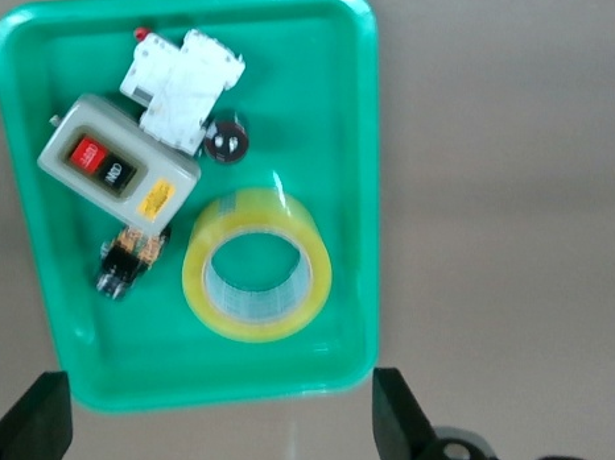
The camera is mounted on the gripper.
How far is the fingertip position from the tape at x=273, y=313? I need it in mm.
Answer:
243 millimeters
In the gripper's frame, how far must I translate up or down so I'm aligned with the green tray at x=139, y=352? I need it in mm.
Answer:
Down 109 millimeters
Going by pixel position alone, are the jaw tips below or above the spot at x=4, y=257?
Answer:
Below
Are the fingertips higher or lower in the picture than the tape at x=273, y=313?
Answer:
Lower
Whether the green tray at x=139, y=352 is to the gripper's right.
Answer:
No
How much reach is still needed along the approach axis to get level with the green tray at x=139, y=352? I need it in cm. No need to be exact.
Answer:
28 centimeters
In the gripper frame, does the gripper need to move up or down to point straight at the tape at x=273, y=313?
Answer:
Down
